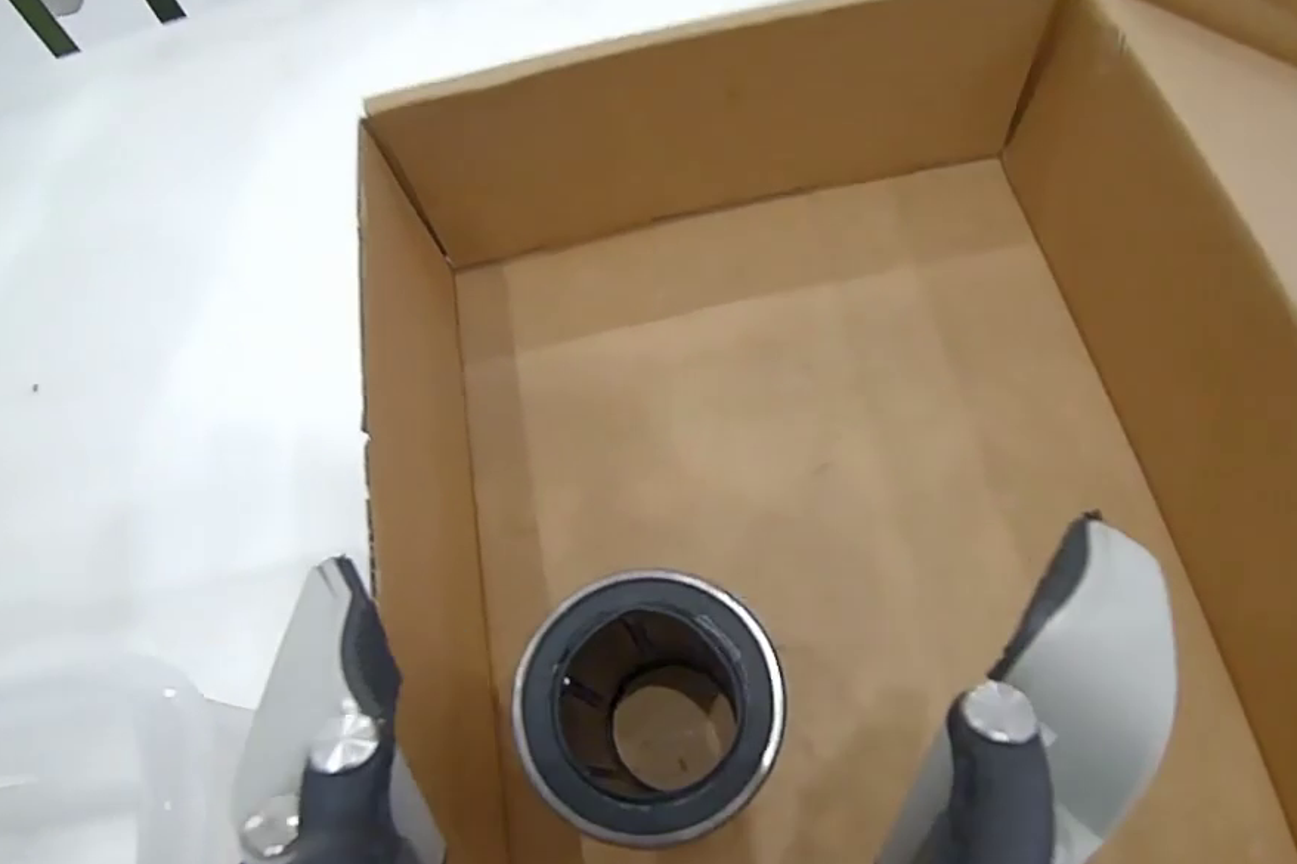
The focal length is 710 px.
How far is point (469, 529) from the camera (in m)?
0.210
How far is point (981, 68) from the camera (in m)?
0.215
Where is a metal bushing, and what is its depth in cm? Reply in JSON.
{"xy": [641, 725], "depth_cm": 19.4}
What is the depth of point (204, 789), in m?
0.201
